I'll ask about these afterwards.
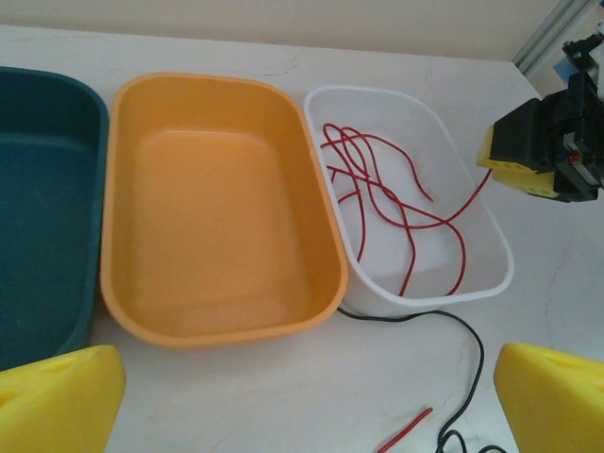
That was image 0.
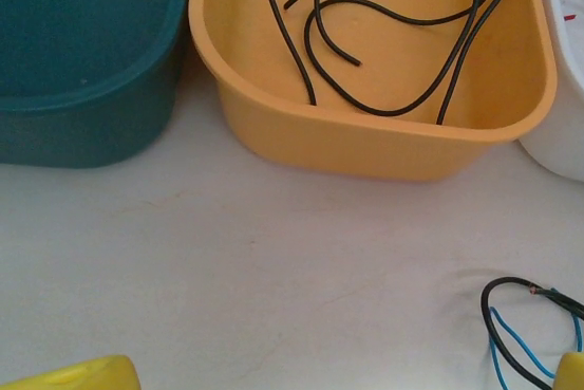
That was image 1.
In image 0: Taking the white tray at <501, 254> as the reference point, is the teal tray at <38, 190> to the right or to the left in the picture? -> left
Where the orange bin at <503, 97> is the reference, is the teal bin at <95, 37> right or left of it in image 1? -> left
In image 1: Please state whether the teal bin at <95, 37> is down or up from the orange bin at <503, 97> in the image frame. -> up
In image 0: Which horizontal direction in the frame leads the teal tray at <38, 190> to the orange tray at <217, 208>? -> right
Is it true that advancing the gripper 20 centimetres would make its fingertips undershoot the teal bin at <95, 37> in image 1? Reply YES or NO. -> NO
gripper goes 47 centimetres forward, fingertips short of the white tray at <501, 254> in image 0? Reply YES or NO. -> NO
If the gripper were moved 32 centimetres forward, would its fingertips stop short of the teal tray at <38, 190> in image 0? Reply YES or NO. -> NO
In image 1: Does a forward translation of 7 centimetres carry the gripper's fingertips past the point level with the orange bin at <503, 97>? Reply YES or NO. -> NO
